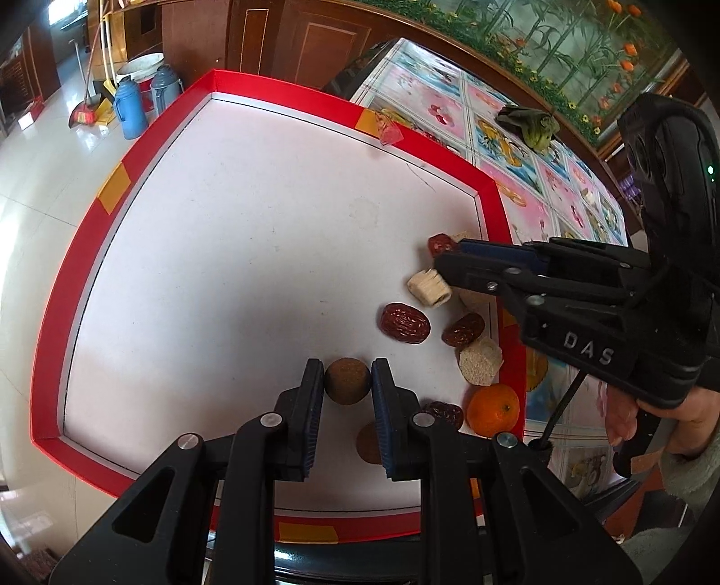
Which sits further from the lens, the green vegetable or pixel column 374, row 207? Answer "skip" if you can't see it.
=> green vegetable
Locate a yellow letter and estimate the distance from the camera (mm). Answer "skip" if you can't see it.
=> skip
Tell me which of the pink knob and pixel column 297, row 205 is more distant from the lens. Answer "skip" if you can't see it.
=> skip
